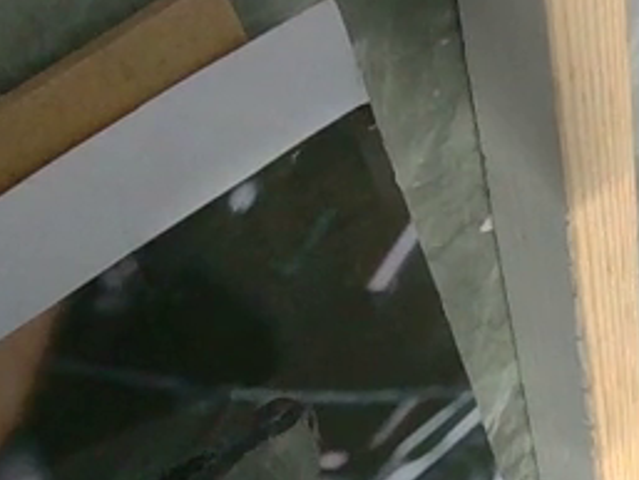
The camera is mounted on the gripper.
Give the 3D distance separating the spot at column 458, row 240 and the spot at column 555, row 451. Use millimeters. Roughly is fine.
59 millimetres

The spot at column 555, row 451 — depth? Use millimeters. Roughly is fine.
214 millimetres

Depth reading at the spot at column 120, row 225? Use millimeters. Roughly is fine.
137 millimetres

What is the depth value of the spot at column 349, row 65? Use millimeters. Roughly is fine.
142 millimetres

